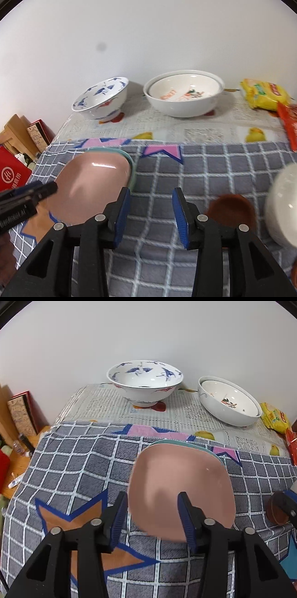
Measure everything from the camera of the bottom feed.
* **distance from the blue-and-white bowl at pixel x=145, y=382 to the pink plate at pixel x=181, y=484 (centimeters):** 30.4
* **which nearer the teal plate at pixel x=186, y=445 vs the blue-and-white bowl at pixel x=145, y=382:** teal plate
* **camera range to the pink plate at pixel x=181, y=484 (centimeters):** 19.5
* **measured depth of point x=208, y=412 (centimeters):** 35.2
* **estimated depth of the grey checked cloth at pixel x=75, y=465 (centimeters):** 21.4
